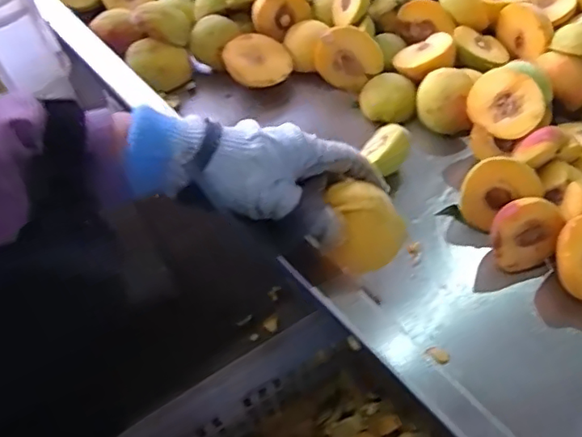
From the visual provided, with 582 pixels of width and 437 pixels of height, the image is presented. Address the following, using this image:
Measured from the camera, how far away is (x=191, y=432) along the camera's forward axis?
599mm

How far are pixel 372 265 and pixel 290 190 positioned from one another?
8.1cm

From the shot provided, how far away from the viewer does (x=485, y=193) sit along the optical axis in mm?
473

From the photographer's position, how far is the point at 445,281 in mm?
474

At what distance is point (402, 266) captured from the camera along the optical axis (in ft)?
1.581

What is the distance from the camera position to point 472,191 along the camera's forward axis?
475 mm

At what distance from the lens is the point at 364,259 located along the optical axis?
0.405m

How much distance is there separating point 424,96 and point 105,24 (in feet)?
1.166

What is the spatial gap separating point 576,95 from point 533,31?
89mm

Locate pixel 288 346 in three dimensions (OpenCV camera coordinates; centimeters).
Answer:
(0.2, 12.7, 58.3)

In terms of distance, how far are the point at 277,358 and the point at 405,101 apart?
0.941ft

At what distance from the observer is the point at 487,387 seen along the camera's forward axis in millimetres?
428

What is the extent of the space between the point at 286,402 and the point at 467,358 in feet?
0.965

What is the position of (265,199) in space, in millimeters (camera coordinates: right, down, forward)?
(-14, -13, 386)

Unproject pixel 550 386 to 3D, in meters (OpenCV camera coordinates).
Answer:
(0.201, 0.129, 0.417)

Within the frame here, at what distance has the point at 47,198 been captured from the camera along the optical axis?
0.366 metres

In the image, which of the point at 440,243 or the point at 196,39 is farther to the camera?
the point at 196,39

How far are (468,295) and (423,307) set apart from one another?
39mm

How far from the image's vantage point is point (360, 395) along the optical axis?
0.702 m
